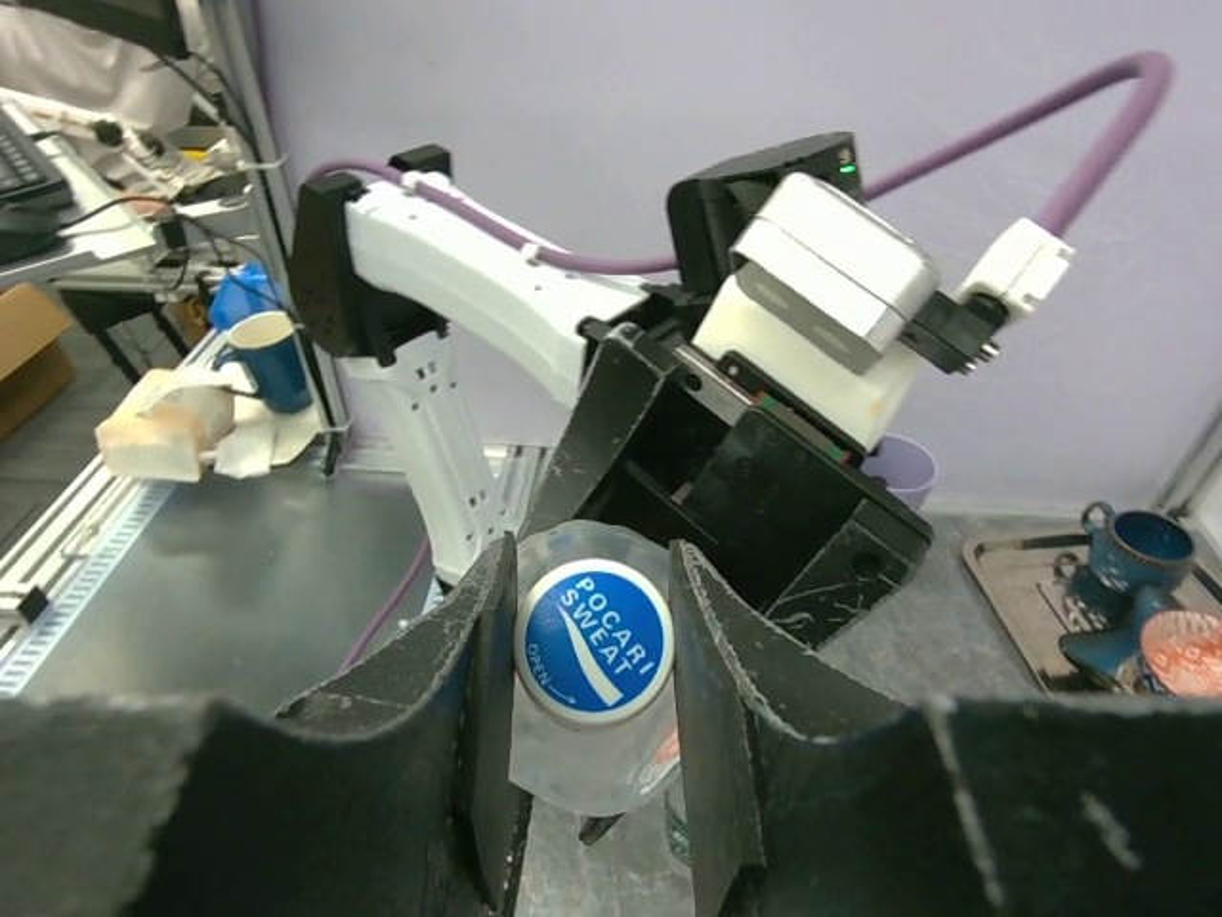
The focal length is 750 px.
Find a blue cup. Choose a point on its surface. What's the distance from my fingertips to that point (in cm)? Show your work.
Where the fingertips would meet: at (597, 564), depth ≈ 14.9 cm
Blue cup: at (260, 339), depth ≈ 93.3 cm
Ahead = object depth - fingertip depth = 93.3 - 14.9 = 78.4 cm
Right of the fingertips ≈ -43.4 cm
Down from the fingertips ≈ -17.3 cm
Total distance = sqrt(ahead^2 + right^2 + down^2) = sqrt(78.4^2 + (-43.4)^2 + (-17.3)^2) = 91.3 cm
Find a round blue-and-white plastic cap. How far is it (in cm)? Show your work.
Position in the image: (596, 631)
Edge pixels: (593, 558), (593, 725)
Apparent size = 725 - 558 = 167 px
Physical size ≈ 2.8 cm
Distance from the camera = focal length * physical size / apparent size = 750 * 2.8 / 167 = 12.6 cm
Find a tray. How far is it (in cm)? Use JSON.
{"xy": [1024, 572], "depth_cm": 78.7}
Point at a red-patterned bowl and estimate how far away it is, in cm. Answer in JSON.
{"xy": [1180, 640], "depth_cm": 66.5}
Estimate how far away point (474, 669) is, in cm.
8.7
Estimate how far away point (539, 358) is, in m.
0.368
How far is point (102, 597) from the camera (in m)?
0.746
